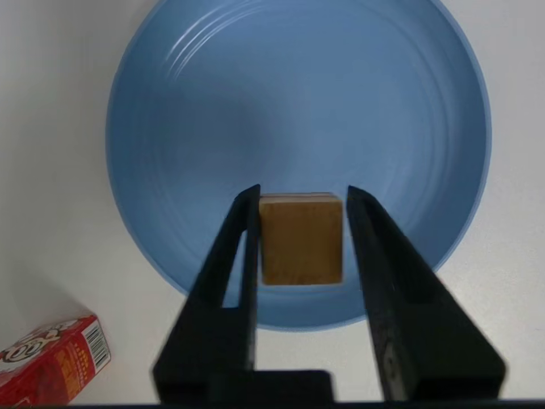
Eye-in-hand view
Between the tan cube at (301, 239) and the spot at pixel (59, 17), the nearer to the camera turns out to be the tan cube at (301, 239).
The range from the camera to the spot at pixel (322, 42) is 0.206 m.
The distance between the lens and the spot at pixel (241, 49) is 0.210 m.
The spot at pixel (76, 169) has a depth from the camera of 0.231 m.
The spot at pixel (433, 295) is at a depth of 0.078 m.
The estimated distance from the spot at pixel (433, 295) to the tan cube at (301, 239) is 0.045 m.
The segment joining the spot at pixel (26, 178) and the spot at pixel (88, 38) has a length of 0.097 m.
